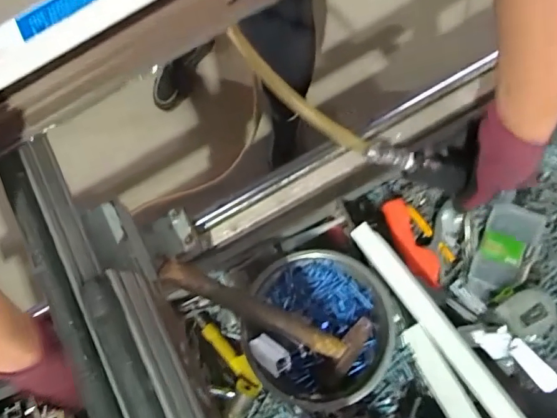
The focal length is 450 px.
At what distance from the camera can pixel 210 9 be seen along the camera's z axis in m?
0.40

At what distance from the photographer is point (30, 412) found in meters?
0.67

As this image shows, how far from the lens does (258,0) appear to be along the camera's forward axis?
0.40 m

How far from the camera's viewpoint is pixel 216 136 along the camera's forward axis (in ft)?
4.27

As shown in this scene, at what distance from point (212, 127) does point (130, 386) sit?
3.394 ft

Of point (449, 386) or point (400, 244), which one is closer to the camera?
point (449, 386)

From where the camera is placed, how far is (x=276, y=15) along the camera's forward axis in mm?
704

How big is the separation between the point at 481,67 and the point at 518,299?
0.32 m

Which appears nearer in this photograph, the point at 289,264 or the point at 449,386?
the point at 449,386

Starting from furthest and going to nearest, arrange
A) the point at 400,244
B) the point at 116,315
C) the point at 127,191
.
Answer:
the point at 127,191 > the point at 400,244 > the point at 116,315

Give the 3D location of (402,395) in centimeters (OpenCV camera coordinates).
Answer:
(17.7, 26.8, 64.3)

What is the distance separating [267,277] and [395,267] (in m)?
0.17

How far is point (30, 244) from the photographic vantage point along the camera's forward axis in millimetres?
379

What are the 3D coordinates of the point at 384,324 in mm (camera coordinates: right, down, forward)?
(144, 159, 615)

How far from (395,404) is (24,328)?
49.4 cm

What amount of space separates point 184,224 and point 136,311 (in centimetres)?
12.1

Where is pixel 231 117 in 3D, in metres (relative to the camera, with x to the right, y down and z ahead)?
(-0.136, -0.259, 1.308)

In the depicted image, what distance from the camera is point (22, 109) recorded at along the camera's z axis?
1.311 ft

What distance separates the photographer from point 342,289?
25.43 inches

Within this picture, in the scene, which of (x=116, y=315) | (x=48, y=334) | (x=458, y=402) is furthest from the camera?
(x=458, y=402)

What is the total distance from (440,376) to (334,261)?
0.20m

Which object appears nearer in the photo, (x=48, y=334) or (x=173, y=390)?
(x=173, y=390)

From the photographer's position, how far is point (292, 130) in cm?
117.0
